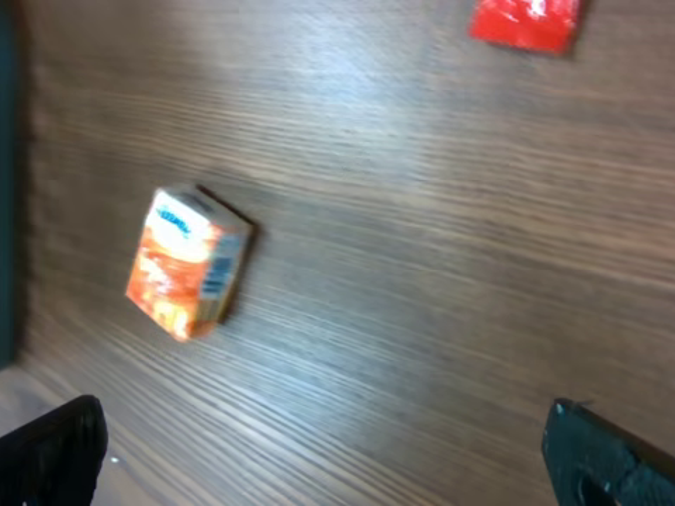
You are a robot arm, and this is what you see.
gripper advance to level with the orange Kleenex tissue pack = 5.4 inches.
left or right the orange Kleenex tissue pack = Left.
